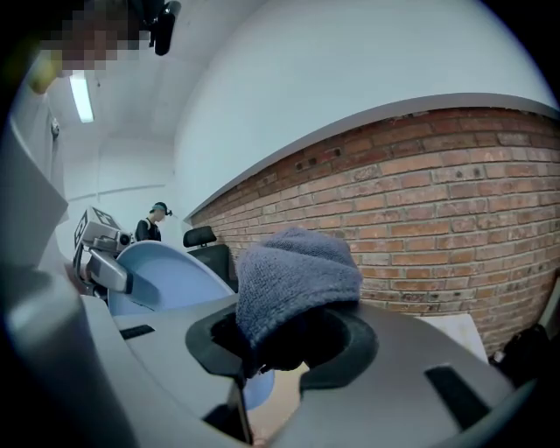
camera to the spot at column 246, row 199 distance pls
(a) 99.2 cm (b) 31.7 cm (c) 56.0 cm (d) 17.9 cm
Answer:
a
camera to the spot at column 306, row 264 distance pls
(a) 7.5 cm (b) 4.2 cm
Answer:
a
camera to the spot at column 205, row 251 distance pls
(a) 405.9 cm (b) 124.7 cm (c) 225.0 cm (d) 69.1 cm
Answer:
b
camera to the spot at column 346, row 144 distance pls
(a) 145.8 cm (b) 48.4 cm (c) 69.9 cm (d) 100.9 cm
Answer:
b
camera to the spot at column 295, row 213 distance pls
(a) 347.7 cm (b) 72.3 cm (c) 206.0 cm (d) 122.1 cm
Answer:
b
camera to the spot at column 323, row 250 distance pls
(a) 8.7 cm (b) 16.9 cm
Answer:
a
